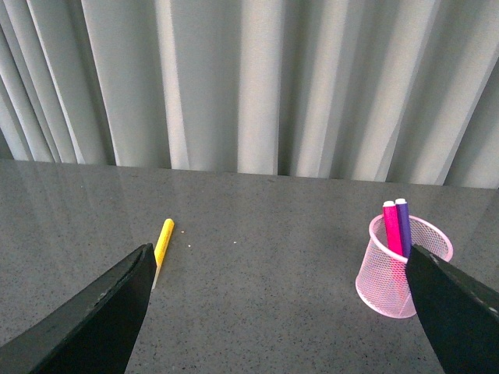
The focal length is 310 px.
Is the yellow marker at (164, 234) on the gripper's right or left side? left
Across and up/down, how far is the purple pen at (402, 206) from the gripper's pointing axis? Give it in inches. right by 6.6 in; down by 4.8 in
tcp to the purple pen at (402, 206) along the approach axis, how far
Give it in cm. ~22.0 cm
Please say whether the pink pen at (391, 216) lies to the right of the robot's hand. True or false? true
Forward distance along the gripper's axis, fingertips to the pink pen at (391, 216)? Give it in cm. ~21.6 cm
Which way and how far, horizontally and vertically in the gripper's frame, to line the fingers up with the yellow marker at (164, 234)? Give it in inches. left by 5.4 in; down by 8.7 in
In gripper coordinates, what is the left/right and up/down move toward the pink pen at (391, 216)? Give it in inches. right by 6.0 in; down by 5.2 in
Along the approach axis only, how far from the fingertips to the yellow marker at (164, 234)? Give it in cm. ~29.7 cm
